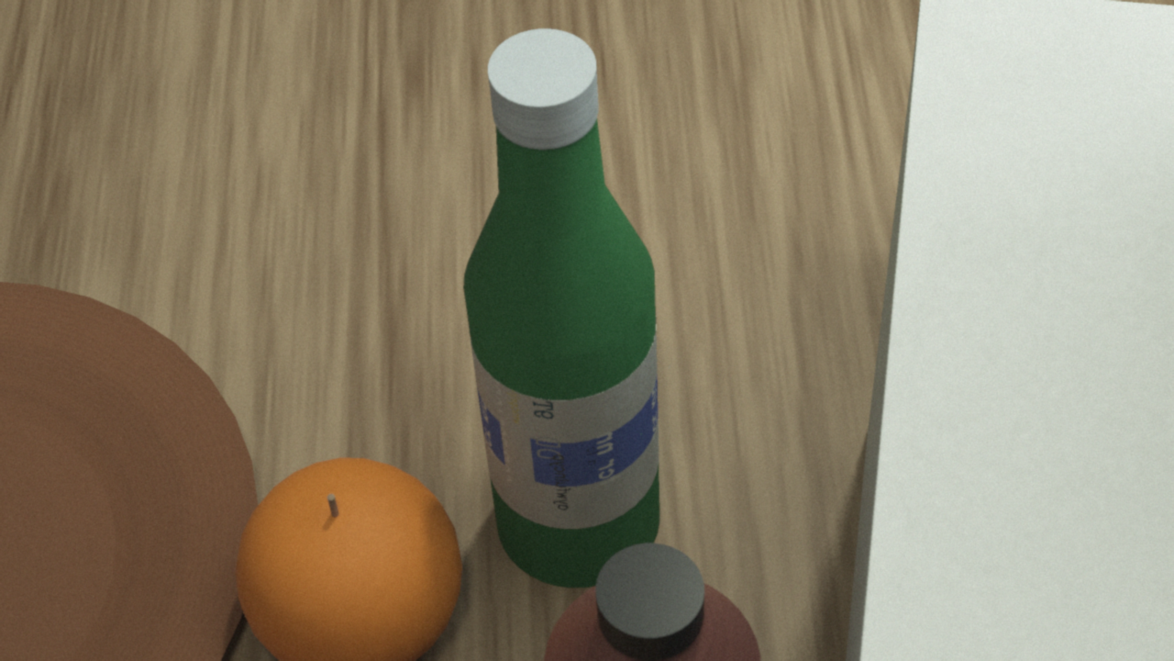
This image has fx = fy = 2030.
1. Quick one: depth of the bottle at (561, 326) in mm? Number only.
610
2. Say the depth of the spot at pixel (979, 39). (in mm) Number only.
571
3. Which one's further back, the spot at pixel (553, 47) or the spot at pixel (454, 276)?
spot at pixel (454, 276)
